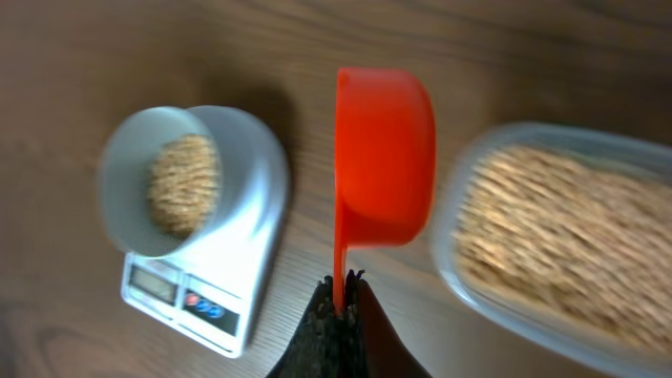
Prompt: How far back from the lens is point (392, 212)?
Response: 0.090 metres

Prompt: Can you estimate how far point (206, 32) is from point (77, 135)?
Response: 0.214 metres

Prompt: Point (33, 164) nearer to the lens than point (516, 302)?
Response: no

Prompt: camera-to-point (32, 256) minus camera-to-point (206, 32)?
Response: 0.065 metres

